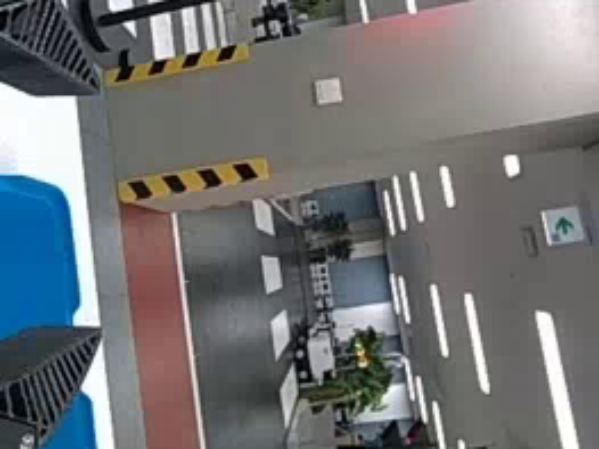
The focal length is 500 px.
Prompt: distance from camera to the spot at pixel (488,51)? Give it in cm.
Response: 243.1 cm.

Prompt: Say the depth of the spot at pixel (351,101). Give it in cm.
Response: 246.5 cm.

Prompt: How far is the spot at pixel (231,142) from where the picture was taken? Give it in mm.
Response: 2496 mm.

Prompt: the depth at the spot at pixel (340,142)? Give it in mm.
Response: 2448 mm.

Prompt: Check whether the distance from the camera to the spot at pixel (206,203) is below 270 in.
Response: Yes.

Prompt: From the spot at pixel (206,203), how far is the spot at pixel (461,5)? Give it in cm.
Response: 181.3 cm.

